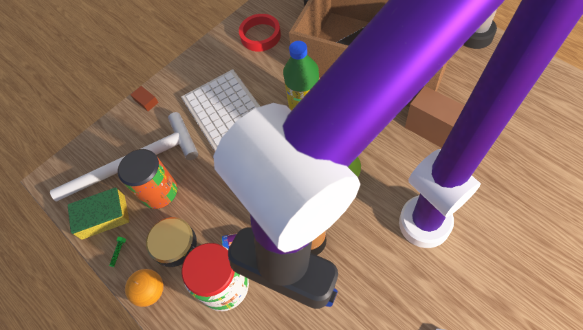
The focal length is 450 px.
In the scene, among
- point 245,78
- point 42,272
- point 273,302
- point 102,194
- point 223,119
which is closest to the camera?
point 273,302

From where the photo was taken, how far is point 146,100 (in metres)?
0.966

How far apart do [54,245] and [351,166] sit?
4.199 feet

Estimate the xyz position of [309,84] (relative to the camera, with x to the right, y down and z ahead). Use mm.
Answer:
(33, -144, 802)

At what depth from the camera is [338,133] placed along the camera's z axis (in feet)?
0.871

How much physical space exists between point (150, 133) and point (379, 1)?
0.566m

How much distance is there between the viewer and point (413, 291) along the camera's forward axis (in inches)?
29.34

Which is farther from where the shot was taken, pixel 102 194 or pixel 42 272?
pixel 42 272

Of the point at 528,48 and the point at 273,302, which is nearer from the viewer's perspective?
the point at 528,48

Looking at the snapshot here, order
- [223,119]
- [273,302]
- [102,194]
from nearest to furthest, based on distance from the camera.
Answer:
[273,302] → [102,194] → [223,119]

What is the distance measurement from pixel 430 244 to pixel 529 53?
414 mm

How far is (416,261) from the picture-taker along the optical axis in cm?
76.8

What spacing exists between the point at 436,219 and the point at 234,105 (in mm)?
474

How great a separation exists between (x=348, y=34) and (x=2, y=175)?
151.2 cm

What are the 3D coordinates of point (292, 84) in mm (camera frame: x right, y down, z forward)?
(2, -144, 801)

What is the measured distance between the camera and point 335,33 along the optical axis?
40.48 inches

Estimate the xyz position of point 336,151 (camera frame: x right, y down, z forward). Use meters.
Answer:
(0.027, -0.008, 0.270)

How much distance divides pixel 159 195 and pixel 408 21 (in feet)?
2.169

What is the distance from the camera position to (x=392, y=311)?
733 millimetres

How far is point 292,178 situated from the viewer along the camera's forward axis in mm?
261

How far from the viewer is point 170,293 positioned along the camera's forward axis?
783 mm

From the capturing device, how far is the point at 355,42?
0.886ft
